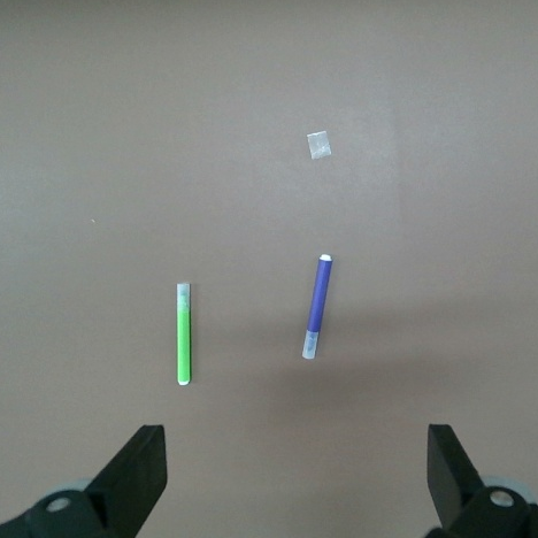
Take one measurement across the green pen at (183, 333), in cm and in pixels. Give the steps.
Real size ≈ 13.2 cm
Edges: (183, 283), (183, 384)
Apparent size = 384 − 283 = 101 px
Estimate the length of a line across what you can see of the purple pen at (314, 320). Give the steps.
Real size ≈ 13.6 cm
Edges: (308, 359), (326, 254)
Apparent size = √((326 − 308)² + (359 − 254)²) = 107 px
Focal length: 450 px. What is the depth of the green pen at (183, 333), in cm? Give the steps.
Depth = focal length × real size ÷ apparent size = 450 × 13.2 ÷ 101 = 58.8 cm
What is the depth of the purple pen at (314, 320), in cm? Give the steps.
Depth = focal length × real size ÷ apparent size = 450 × 13.6 ÷ 107 = 57.2 cm
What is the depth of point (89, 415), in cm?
59.4
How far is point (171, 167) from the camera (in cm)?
55.3
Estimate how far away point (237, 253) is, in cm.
55.9
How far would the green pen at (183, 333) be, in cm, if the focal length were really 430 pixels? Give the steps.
Depth = focal length × real size ÷ apparent size = 430 × 13.2 ÷ 101 = 56.2 cm
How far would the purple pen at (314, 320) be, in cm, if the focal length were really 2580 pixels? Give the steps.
Depth = focal length × real size ÷ apparent size = 2580 × 13.6 ÷ 107 = 327.9 cm
